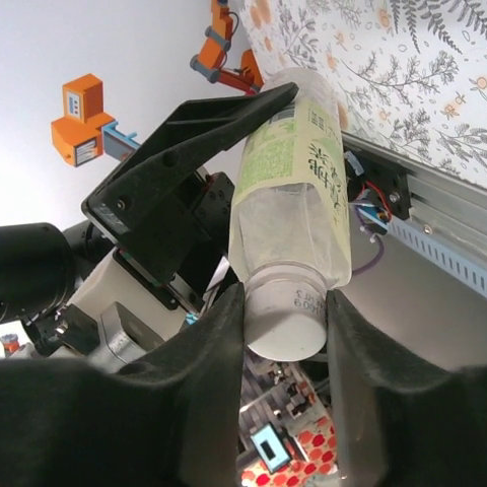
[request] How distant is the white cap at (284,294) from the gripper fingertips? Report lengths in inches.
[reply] The separation between the fingertips and the white cap at (284,294) measures 0.6 inches.
